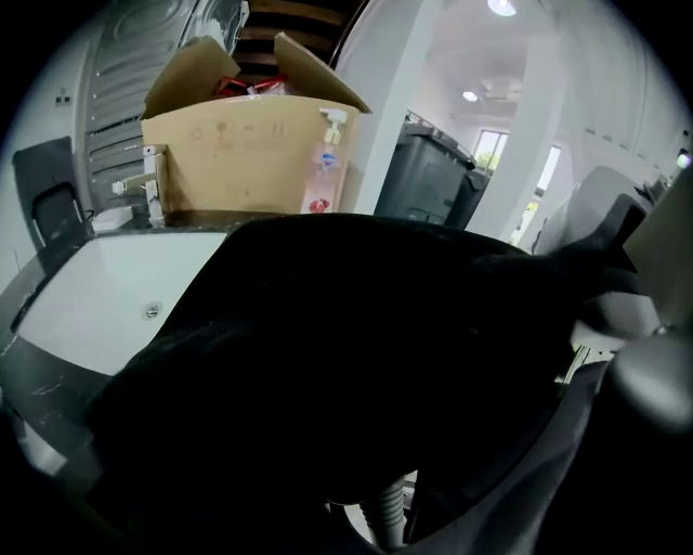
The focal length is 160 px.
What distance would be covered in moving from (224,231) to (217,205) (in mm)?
130

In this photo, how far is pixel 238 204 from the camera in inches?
13.84

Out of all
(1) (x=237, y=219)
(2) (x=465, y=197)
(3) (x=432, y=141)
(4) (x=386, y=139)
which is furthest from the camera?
(2) (x=465, y=197)

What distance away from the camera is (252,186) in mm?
332

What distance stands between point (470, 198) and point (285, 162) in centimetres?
131.1

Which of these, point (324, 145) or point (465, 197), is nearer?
point (324, 145)

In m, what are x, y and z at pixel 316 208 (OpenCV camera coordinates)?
(-0.079, -0.154, 0.352)

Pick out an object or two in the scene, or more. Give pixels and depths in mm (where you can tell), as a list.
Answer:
- black cloth bag (356, 369)
- open cardboard box (250, 151): 271 mm

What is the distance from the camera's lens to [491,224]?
823 mm

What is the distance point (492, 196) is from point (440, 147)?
1.559ft

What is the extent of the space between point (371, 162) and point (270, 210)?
44.8cm

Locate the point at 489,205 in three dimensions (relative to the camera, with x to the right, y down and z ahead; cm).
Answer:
(88.0, -45.3, 81.3)

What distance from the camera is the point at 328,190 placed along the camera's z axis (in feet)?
1.111

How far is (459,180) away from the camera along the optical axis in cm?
83.9

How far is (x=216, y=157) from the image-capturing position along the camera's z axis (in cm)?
25.3

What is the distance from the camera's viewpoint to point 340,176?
1.119 feet

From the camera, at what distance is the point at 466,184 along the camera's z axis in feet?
3.290
